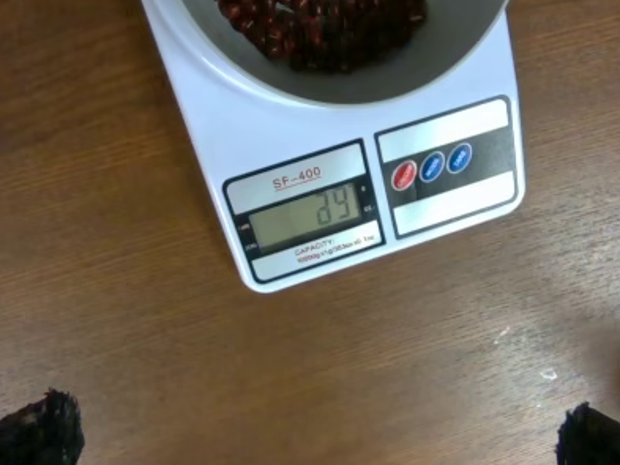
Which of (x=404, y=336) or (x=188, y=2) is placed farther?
(x=404, y=336)

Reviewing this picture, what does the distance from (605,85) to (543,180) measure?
0.059m

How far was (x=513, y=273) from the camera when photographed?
291 millimetres

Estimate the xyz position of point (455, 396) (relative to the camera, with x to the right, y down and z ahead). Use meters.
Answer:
(0.089, 0.100, 0.306)

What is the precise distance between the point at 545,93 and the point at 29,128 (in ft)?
0.837

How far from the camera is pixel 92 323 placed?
26.4 centimetres

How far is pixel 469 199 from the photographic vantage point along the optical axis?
25.8cm

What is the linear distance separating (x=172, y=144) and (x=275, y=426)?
0.167 m

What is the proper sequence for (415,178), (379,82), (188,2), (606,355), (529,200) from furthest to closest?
(606,355), (529,200), (415,178), (379,82), (188,2)

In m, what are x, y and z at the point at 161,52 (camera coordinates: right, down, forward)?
(-0.061, -0.075, 0.218)

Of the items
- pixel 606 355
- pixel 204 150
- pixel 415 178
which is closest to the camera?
pixel 204 150

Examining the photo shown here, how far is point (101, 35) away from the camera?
9.20 inches

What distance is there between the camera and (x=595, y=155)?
28.0 centimetres

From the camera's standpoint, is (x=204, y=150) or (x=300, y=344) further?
(x=300, y=344)

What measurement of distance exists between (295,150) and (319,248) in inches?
1.96

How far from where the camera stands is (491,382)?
0.307 metres

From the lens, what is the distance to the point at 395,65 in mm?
198

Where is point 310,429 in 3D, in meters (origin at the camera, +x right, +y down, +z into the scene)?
(0.000, 0.116, 0.297)

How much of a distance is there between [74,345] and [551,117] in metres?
0.278

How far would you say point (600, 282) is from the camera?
0.301m

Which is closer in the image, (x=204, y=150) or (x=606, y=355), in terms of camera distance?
(x=204, y=150)

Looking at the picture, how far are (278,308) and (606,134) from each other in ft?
0.672

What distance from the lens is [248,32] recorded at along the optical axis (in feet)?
0.655
